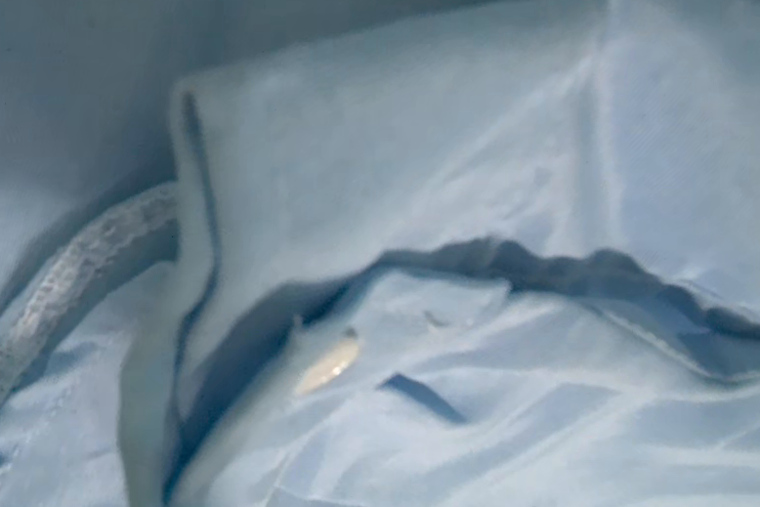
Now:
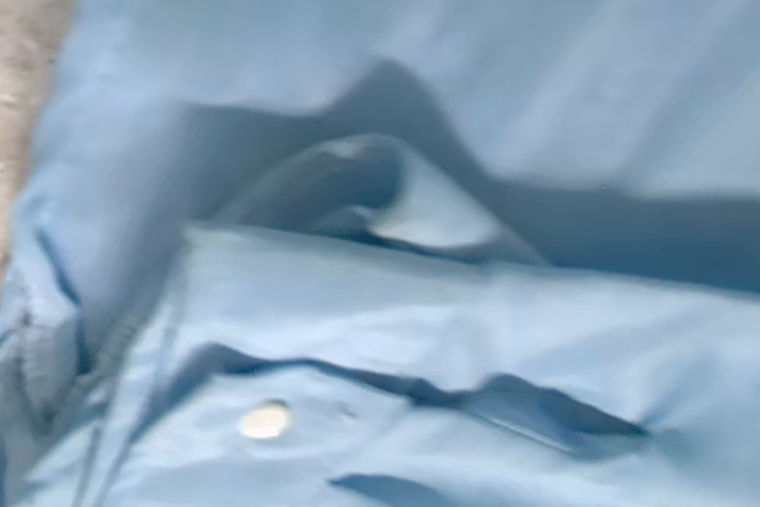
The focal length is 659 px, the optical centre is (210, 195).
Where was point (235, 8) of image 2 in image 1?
out of view
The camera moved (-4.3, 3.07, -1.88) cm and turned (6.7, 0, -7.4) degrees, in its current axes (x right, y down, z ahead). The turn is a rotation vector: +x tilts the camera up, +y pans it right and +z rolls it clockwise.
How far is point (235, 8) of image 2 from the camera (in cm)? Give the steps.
Same point in image 1: out of view, so can't triangulate
Depth ≈ 11.1 cm
